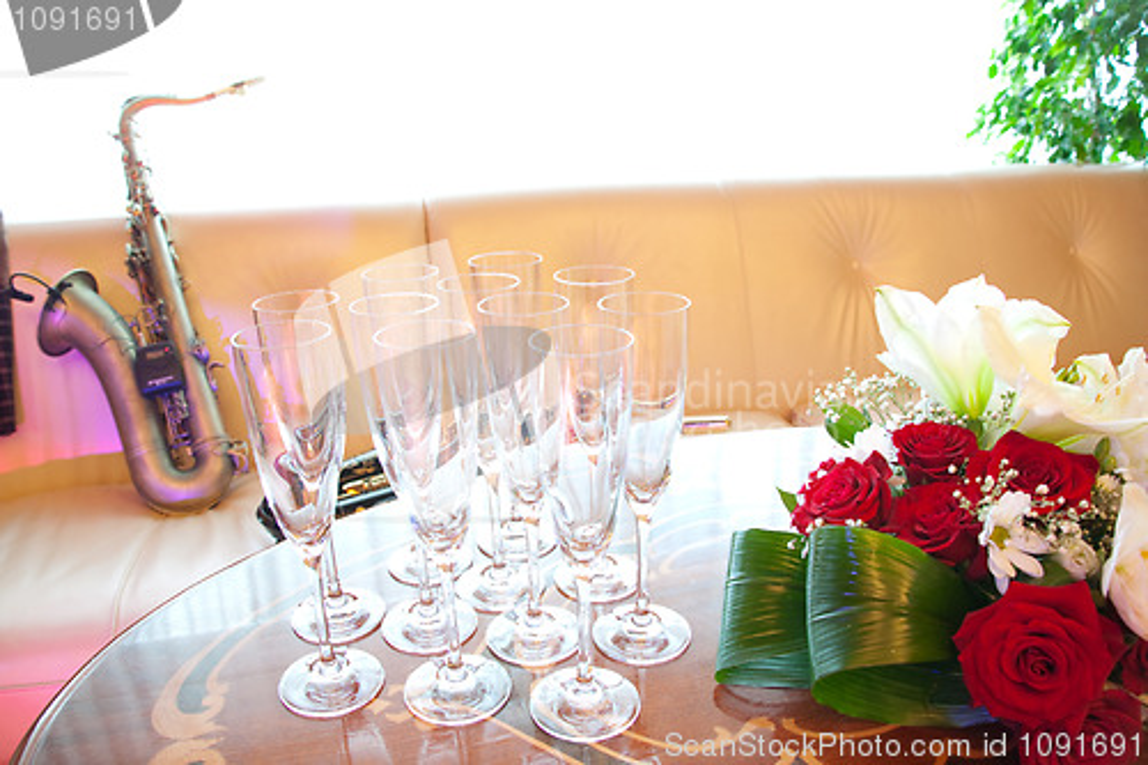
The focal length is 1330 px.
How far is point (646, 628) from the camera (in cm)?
95.4
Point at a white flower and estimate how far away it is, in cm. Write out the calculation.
Position in the image: (963, 341)
Edge pixels: (882, 336), (1057, 341)
Apparent span = sqrt((1057 - 882)**2 + (341 - 336)**2) = 175 px
Actual span ~ 12.3 cm
Depth = focal length * actual span / apparent span = 1330 * 12.3 / 175 = 93.5 cm
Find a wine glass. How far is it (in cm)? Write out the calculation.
Position in the image: (586, 513)
Edge pixels: (582, 738), (591, 325)
Apparent span = sqrt((591 - 582)**2 + (738 - 325)**2) = 413 px
Actual span ~ 25.6 cm
Depth = focal length * actual span / apparent span = 1330 * 25.6 / 413 = 82.4 cm
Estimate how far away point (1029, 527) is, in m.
0.83
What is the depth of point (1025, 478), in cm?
84.5
